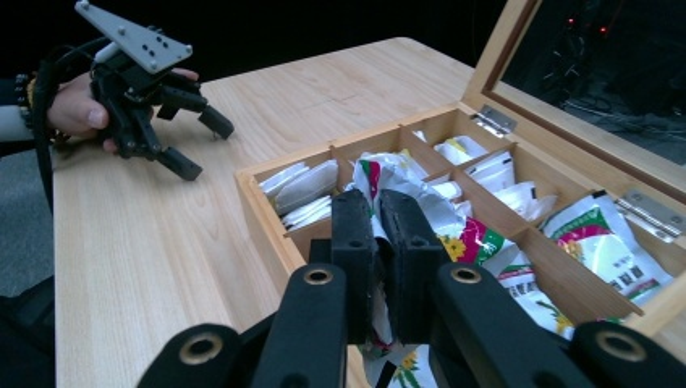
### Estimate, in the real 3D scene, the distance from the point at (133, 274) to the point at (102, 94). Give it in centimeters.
~17.0 centimetres.

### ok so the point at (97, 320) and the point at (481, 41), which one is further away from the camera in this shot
The point at (481, 41).

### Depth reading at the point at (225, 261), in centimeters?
~29.8 centimetres.

